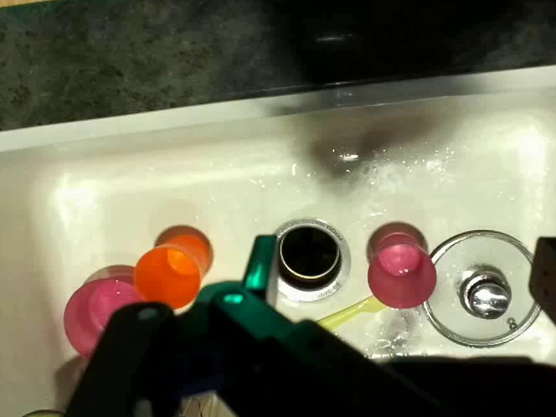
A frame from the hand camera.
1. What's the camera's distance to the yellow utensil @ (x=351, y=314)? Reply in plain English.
62.0 centimeters or so.
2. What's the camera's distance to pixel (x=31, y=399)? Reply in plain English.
57.0 centimeters or so.
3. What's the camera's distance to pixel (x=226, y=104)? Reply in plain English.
37.1 centimeters or so.
